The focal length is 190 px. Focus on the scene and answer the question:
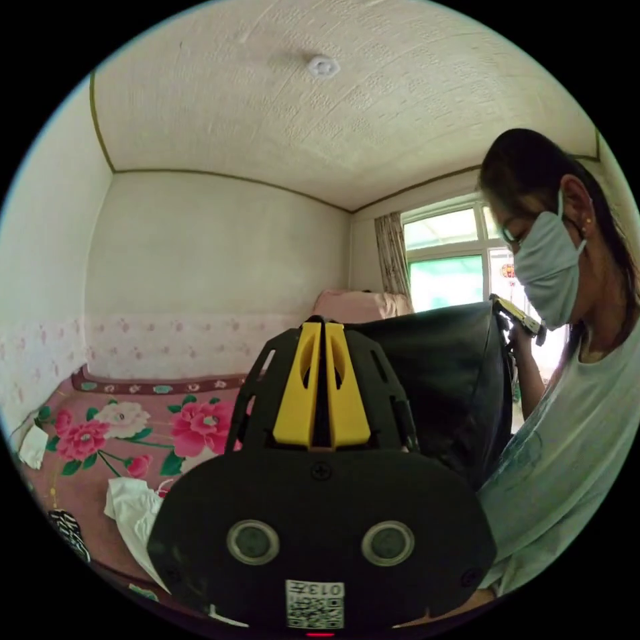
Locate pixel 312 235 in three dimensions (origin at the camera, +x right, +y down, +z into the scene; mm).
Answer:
(-94, -1092, 2299)

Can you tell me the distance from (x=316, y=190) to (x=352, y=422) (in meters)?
2.635

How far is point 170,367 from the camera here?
1.421m

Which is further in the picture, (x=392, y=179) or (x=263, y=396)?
(x=392, y=179)

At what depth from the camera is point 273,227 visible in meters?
1.973

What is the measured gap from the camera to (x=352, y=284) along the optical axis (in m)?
2.717

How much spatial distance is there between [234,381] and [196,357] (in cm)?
45.4

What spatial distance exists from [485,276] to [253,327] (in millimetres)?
2470

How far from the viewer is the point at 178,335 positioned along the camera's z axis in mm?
1484

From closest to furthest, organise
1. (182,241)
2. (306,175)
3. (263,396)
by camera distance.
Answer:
(263,396), (182,241), (306,175)

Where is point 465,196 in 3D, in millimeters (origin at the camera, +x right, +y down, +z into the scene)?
(1592, -1385, 1443)

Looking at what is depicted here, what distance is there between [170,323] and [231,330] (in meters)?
0.614

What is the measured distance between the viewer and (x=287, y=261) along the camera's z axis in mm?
2119

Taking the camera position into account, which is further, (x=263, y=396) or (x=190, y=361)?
(x=190, y=361)

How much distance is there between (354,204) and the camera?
2457mm

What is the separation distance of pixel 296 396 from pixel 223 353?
6.413 ft

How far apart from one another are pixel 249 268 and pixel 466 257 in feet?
7.861

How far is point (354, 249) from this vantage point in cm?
266.0

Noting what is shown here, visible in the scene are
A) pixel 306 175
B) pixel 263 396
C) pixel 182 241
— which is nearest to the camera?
pixel 263 396

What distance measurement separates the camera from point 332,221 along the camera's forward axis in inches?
97.36

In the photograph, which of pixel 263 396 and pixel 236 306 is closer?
pixel 263 396

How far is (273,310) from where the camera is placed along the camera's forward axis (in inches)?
81.34

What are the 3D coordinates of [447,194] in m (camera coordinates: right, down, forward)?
(1.453, -1.450, 1.589)
